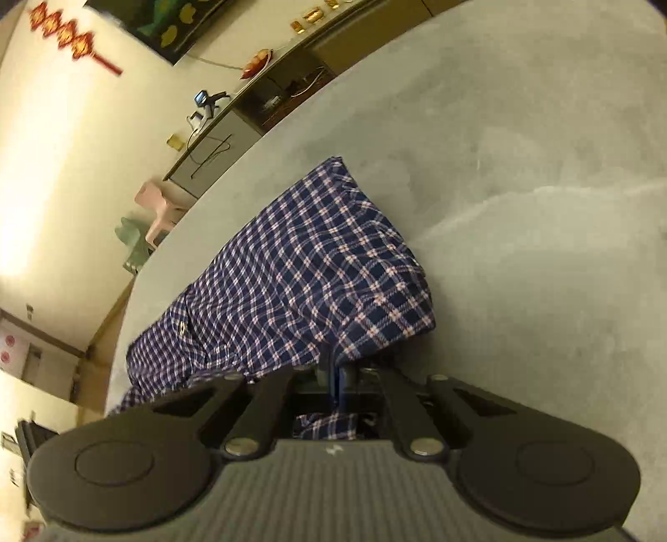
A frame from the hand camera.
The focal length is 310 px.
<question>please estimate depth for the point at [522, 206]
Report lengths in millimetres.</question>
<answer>It's about 152 mm away.</answer>
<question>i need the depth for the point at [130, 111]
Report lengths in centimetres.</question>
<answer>The camera is 146.3 cm from the point at [130, 111].</answer>
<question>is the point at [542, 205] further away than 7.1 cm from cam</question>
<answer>Yes</answer>
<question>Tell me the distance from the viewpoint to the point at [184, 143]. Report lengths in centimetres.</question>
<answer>The point at [184, 143] sits about 176.3 cm away.</answer>
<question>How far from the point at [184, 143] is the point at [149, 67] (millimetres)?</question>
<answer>The distance is about 618 mm.</answer>
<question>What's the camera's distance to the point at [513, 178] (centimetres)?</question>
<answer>16.0 cm from the camera.</answer>
